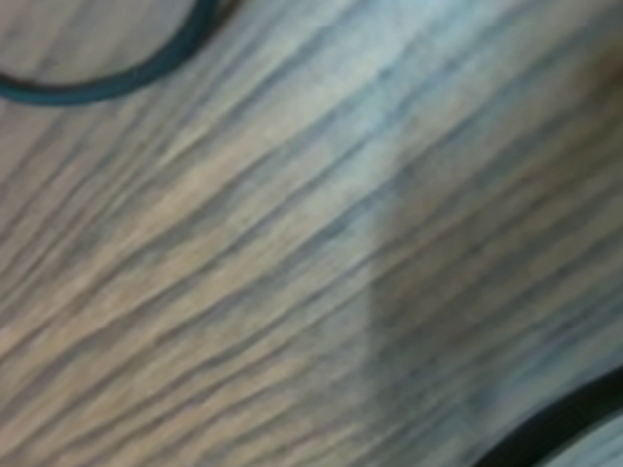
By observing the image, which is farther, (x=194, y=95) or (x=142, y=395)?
(x=142, y=395)

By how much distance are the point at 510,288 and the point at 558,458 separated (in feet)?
0.126

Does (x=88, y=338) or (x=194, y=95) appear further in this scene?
(x=88, y=338)

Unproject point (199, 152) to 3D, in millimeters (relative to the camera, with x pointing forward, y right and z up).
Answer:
(153, -20, 15)

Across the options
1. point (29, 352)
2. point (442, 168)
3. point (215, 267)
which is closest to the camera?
point (442, 168)

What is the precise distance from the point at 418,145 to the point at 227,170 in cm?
3.8

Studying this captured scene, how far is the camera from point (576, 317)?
0.138m

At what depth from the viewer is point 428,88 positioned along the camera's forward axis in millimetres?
135

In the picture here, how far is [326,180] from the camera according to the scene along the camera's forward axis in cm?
14.6

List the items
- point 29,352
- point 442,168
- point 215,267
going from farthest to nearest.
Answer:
point 29,352, point 215,267, point 442,168

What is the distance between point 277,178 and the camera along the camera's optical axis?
0.149 m

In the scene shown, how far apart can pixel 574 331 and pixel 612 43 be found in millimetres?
53

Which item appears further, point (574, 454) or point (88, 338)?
point (88, 338)

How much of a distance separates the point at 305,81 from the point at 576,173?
2.01 inches

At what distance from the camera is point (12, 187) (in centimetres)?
16.9

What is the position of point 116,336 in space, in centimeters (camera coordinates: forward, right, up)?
(17.2, -4.1, -2.3)

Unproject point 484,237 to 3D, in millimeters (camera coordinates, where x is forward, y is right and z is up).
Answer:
(139, 32, -1)

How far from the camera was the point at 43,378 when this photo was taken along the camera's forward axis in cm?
18.3

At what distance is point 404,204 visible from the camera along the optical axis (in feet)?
0.468

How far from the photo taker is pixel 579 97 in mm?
127

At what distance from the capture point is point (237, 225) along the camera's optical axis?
0.155 m

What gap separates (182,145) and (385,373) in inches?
2.36
